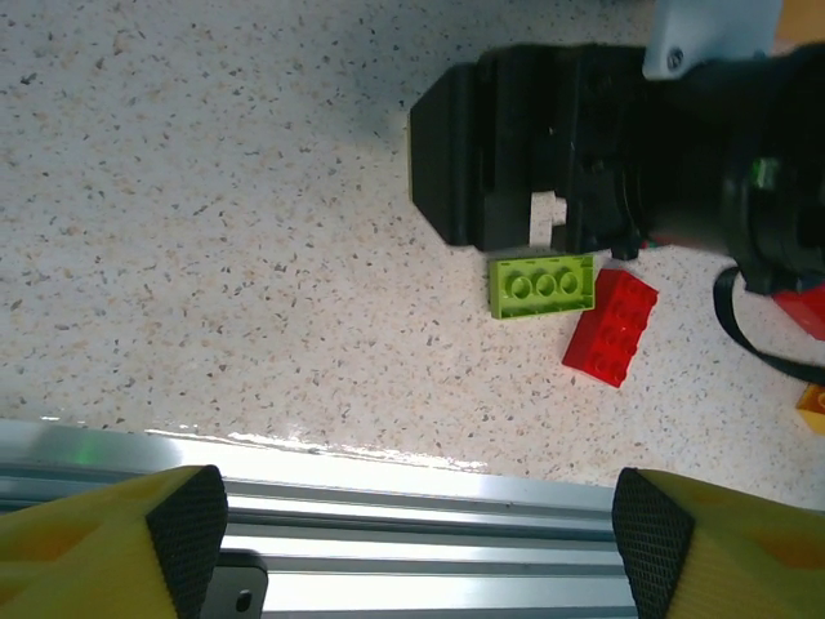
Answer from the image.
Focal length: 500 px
How long would a straight line from the aluminium rail seen at <387, 516> to the long green lego seen at <542, 283> be?
=> Roughly 15.5 centimetres
What would the red lego seen at <610, 326> measure tip to tip?
=> Roughly 6.4 centimetres
need width of the red lego seen at <610, 326>
=> Roughly 3.5 centimetres
Could you estimate how far the long green lego seen at <542, 283> is from the camera?
=> Roughly 28.1 centimetres
